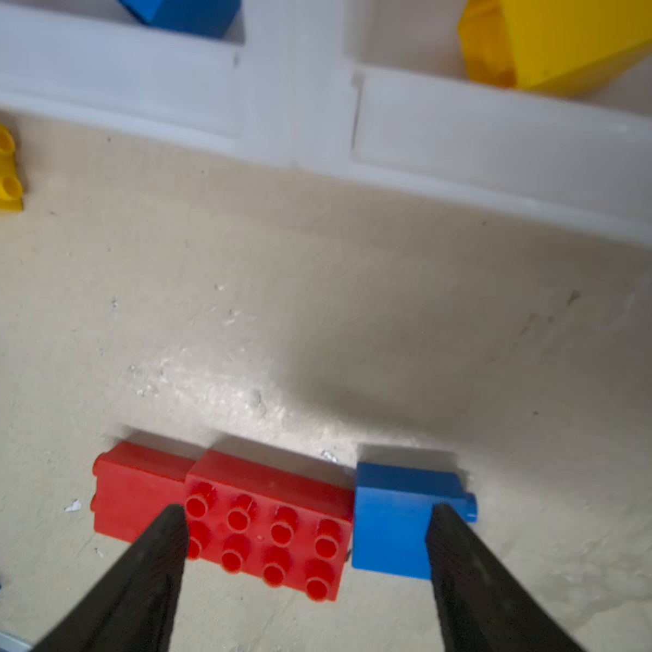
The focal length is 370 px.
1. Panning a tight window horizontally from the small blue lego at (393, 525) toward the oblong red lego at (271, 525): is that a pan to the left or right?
left
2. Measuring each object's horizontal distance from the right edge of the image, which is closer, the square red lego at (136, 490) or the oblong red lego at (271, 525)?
the oblong red lego
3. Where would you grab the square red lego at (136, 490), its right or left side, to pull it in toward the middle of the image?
right
